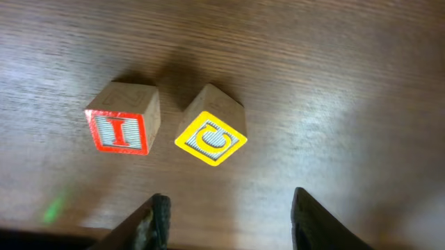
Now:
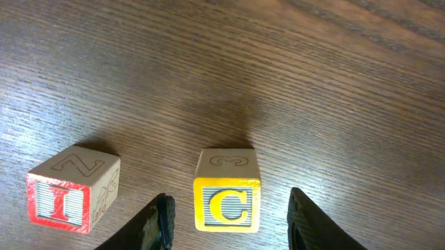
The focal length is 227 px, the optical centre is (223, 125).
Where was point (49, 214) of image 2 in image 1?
[112, 143]
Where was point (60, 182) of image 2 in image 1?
[115, 114]
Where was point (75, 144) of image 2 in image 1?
[113, 81]
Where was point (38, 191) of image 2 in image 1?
[98, 124]
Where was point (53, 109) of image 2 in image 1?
[83, 48]
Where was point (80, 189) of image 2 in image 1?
[134, 118]
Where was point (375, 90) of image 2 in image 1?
out of view
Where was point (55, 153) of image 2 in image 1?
[96, 91]
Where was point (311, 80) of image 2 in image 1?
out of view
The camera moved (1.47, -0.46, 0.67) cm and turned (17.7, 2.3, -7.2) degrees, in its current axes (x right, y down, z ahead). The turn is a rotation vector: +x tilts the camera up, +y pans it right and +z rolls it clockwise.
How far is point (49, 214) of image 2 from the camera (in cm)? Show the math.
Same point in image 1: (112, 143)
Lens distortion: small
With the camera's turn undone = (112, 143) rotated by (-17.7, -2.3, 7.2) degrees = (86, 202)
Shift in x = 86 − 49 = 37 px
Pixels from centre = 86 − 223 = -137 px
Depth = (focal length × move right − pixels from centre × move ahead) / shift = (227 × 1.47 − (-137) × 0.67) / 37 = (333.69 − (-91.79)) / 37 = 425.48 / 37 = 11.5 cm
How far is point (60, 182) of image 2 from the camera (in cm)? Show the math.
Same point in image 1: (115, 114)
Lens distortion: small
With the camera's turn undone = (115, 114) rotated by (-17.7, -2.3, 7.2) degrees = (99, 171)
Shift in x = 99 − 60 = 39 px
Pixels from centre = 99 − 223 = -124 px
Depth = (focal length × move right − pixels from centre × move ahead) / shift = (227 × 1.47 − (-124) × 0.67) / 39 = (333.69 − (-83.08)) / 39 = 416.77 / 39 = 10.7 cm
